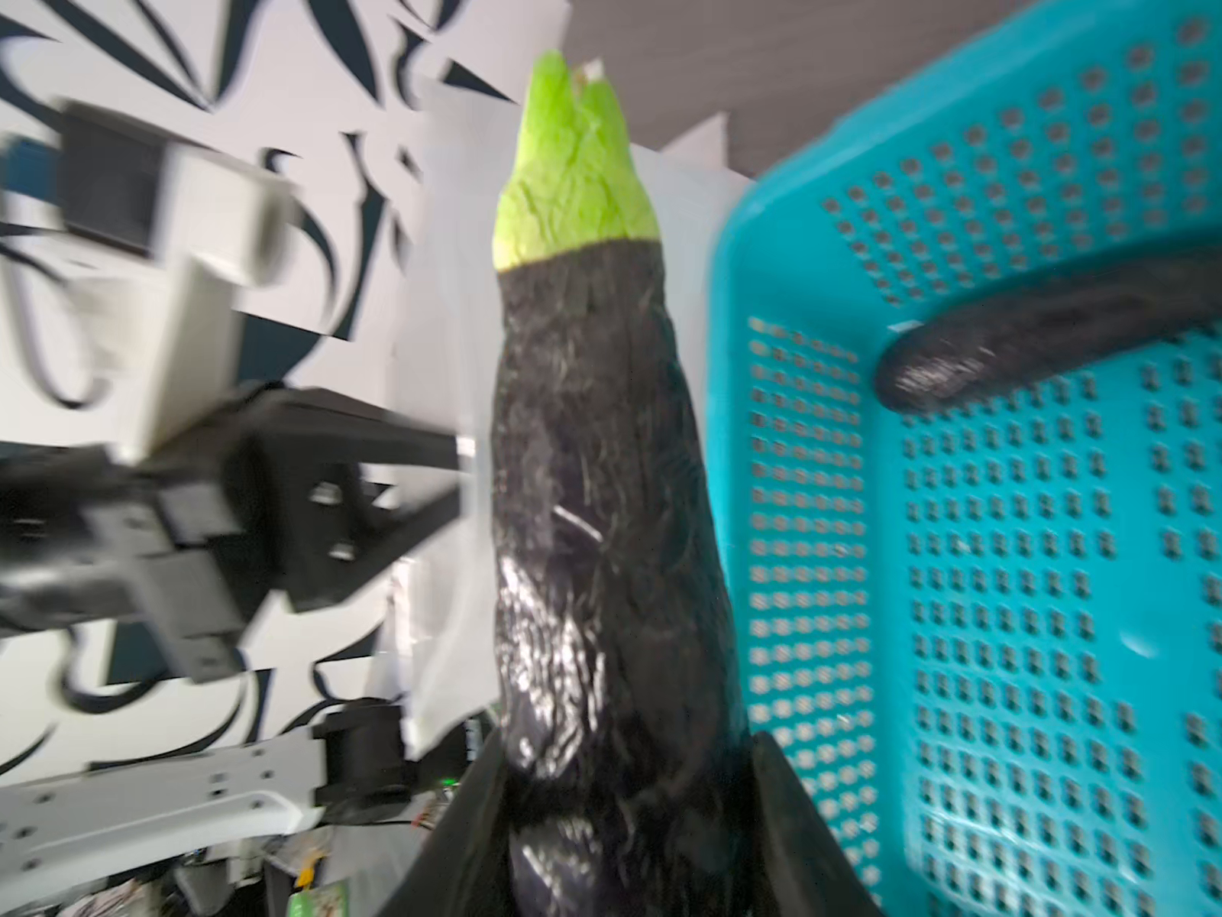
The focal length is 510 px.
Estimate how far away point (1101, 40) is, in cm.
14.5
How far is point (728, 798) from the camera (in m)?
0.069
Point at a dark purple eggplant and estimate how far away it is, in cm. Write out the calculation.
Position in the image: (604, 476)
Edges: (492, 494), (705, 481)
Size in the image = √((705 - 492)² + (494 - 481)²) = 213 px
Actual size ≈ 3.1 cm
Depth = focal length · actual size / size in the image = 510 · 3.1 / 213 = 7.4 cm
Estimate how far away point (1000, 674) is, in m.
0.223
